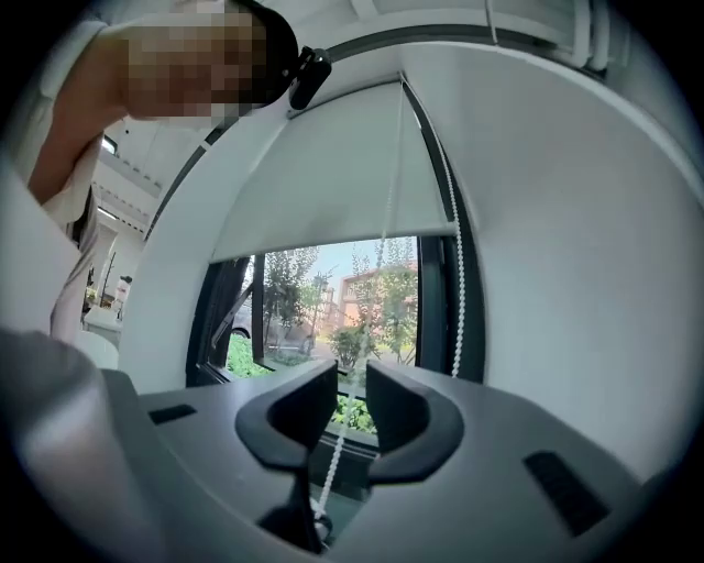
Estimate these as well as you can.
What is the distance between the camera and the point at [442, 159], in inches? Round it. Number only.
11
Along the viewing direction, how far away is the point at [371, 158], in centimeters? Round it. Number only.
37
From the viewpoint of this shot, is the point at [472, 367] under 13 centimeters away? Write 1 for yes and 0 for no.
0
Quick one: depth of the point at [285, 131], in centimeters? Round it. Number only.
71
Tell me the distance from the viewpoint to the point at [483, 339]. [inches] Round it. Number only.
7
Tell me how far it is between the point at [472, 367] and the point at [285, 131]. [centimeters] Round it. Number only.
120
